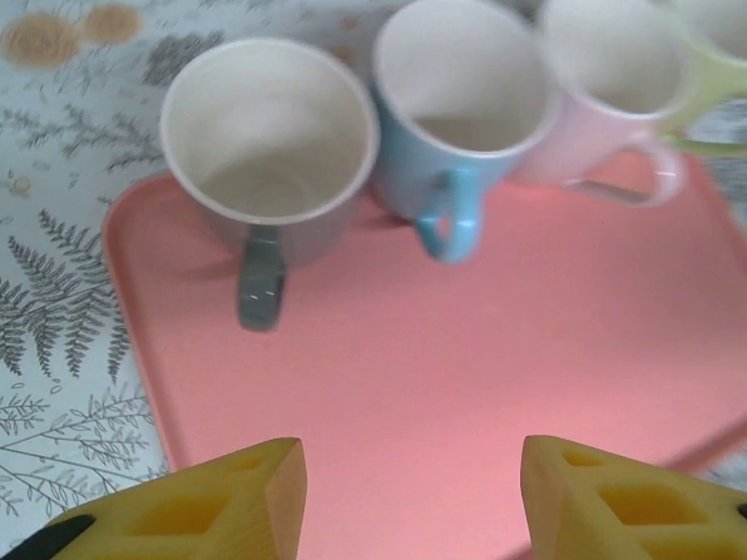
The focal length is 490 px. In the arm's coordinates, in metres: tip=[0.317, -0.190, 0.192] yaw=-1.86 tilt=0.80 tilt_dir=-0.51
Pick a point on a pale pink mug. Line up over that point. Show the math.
Pale pink mug: pixel (622, 67)
Where the gripper would land: (341, 450)
Gap right in the image ≈ 0.141 m
Gap up in the image ≈ 0.196 m
Image right, in the arm's axes = (cos(yaw), sin(yaw)) = (cos(-1.86), sin(-1.86)) = (-0.285, -0.958)
Image up, in the arm's axes = (-sin(yaw), cos(yaw)) = (0.958, -0.285)
Move = gap right * image right + gap up * image up = 0.141 * (-0.285, -0.958) + 0.196 * (0.958, -0.285) = (0.148, -0.191) m
New position = tip + move = (0.317, -0.190) + (0.148, -0.191) = (0.465, -0.381) m
Length of the move = sqrt(0.148^2 + (-0.191)^2) = 0.242 m
Lined up already (within 0.02 m)? 0.242 >= 0.02, so no
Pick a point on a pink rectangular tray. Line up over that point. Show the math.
Pink rectangular tray: pixel (624, 330)
Where the gripper would land: (341, 450)
Gap right in the image ≈ 0.175 m
Gap up in the image ≈ 0.068 m
Image right, in the arm's axes = (cos(yaw), sin(yaw)) = (cos(-1.86), sin(-1.86)) = (-0.285, -0.958)
Image up, in the arm's axes = (-sin(yaw), cos(yaw)) = (0.958, -0.285)
Move = gap right * image right + gap up * image up = 0.175 * (-0.285, -0.958) + 0.068 * (0.958, -0.285) = (0.015, -0.187) m
New position = tip + move = (0.317, -0.190) + (0.015, -0.187) = (0.332, -0.377) m
Length of the move = sqrt(0.015^2 + (-0.187)^2) = 0.188 m
Lined up already (within 0.02 m)? 0.188 >= 0.02, so no
